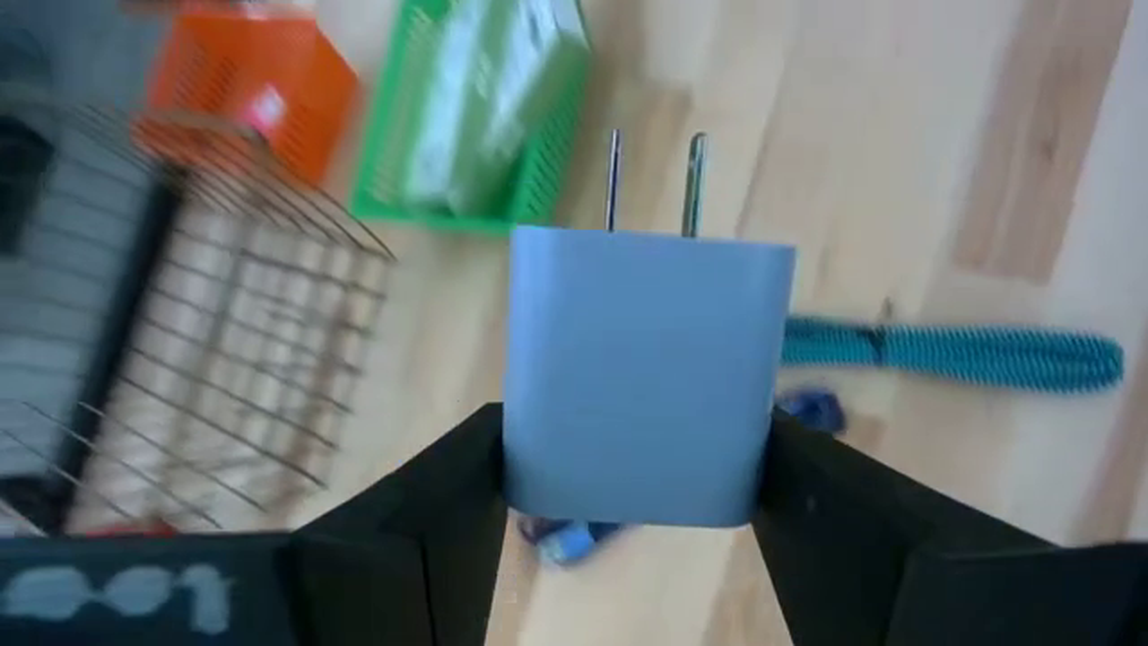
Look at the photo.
Query: Determine whether the pale-blue cube is narrower than 6 centimetres. Answer yes or no.
Result: Yes
Query: What distance separates the pale-blue cube from the camera (cm)? Digits only.
Result: 9
